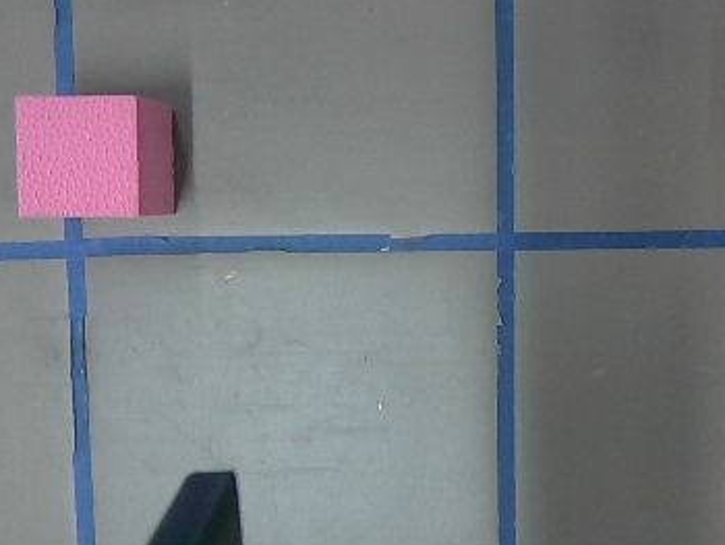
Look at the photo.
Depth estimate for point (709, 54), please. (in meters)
0.503 m from the camera.

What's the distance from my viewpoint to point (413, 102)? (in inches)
I'd say 20.6 in.

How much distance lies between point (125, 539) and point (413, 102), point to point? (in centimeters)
Close to 29.6 cm.

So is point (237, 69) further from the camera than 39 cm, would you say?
yep

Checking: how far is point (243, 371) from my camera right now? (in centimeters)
It's 55.1 cm away.

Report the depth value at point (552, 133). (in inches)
It's roughly 20.4 in from the lens.

